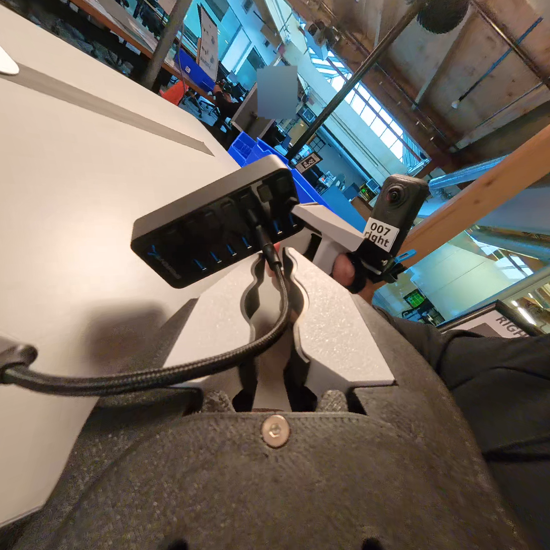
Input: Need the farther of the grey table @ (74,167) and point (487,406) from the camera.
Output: Point (487,406).
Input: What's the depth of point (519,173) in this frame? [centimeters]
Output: 132.1 centimeters.
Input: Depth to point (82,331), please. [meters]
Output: 0.132 meters.
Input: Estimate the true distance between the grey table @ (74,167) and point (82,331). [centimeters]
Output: 16.6 centimeters.
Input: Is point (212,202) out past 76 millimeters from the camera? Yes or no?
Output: Yes.
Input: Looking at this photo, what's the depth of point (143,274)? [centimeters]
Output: 18.7 centimeters.
